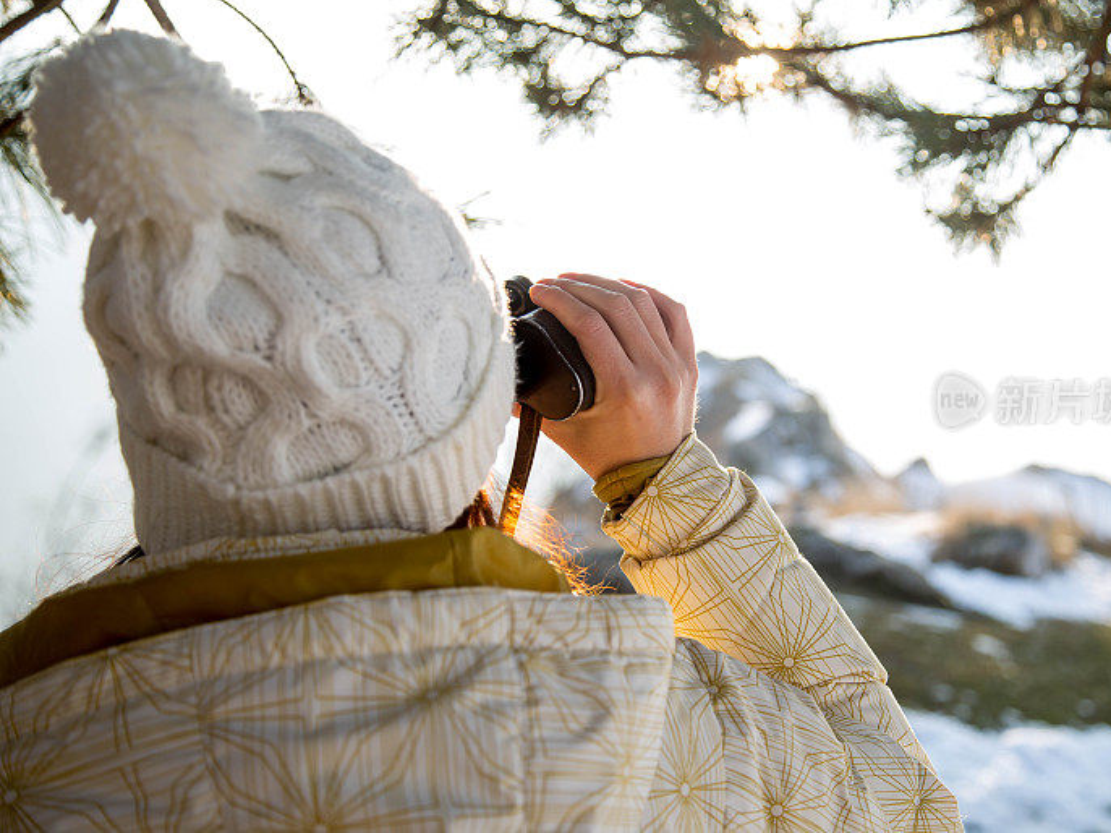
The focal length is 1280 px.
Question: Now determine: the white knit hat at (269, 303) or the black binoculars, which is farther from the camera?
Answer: the black binoculars

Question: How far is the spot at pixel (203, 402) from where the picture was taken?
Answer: 660 mm

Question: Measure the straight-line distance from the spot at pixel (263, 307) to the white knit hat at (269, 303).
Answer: 4 mm

